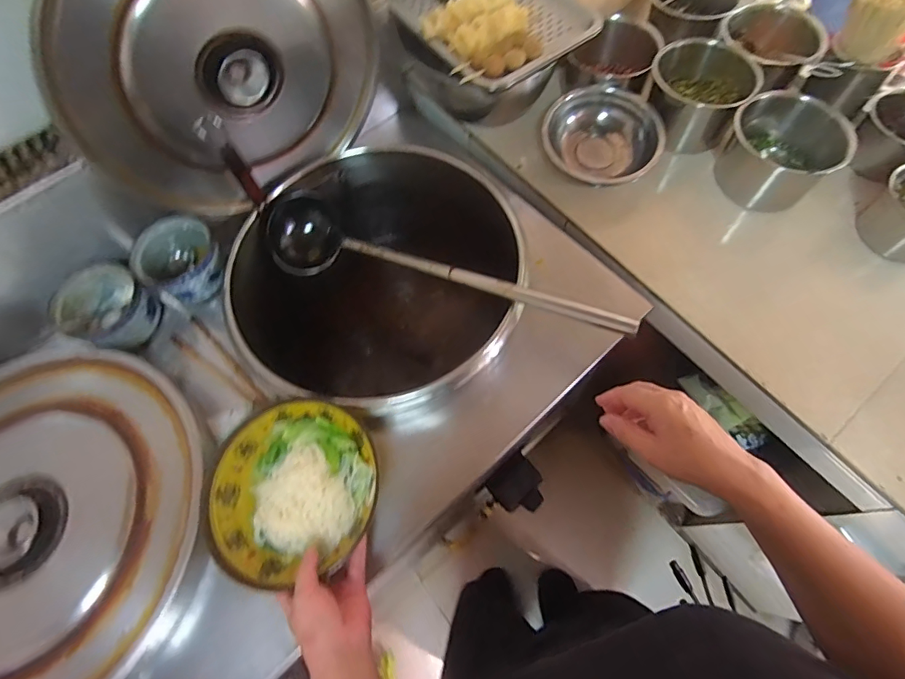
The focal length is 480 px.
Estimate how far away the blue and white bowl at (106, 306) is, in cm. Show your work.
Endpoints: (48, 308), (164, 308)
True span ≈ 17.8 cm
Span in pixels = 164 - 48 = 116 px
Distance = focal length * true span / span in pixels = 480 * 17.8 / 116 = 73.7 cm
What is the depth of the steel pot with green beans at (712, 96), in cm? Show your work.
Endpoints: (650, 80), (763, 80)
True span ≈ 20.5 cm
Span in pixels = 763 - 650 = 113 px
Distance = focal length * true span / span in pixels = 480 * 20.5 / 113 = 87.1 cm
